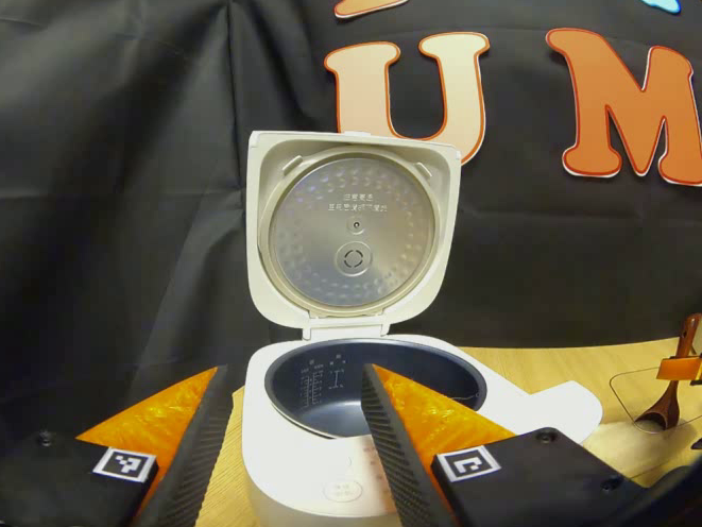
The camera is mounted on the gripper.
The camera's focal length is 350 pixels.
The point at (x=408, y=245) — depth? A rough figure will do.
The camera is 0.39 m from the point at (x=408, y=245).
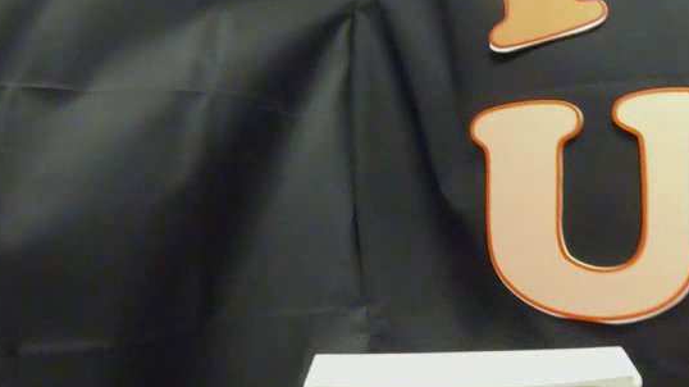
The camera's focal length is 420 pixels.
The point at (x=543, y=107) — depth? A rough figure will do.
The camera is 0.47 m from the point at (x=543, y=107).
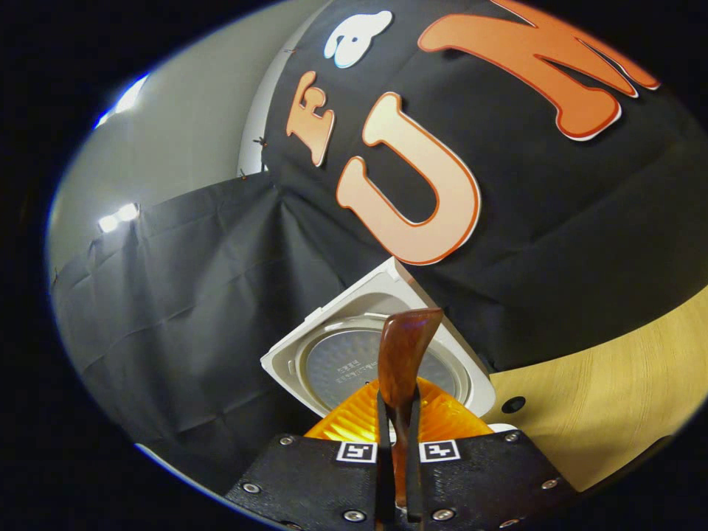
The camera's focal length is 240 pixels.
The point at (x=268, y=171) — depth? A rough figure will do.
The camera is 0.85 m from the point at (x=268, y=171).
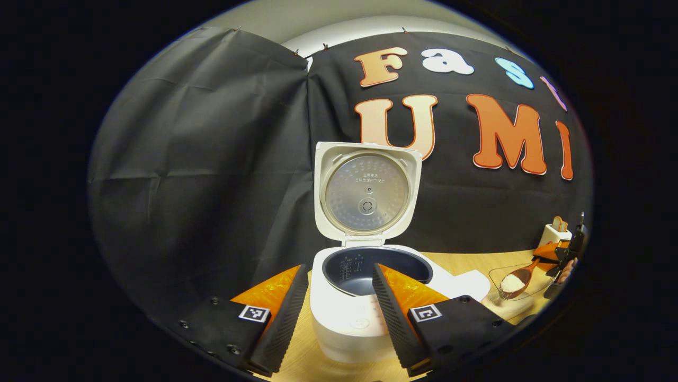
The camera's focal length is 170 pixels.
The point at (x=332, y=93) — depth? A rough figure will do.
The camera is 0.73 m from the point at (x=332, y=93).
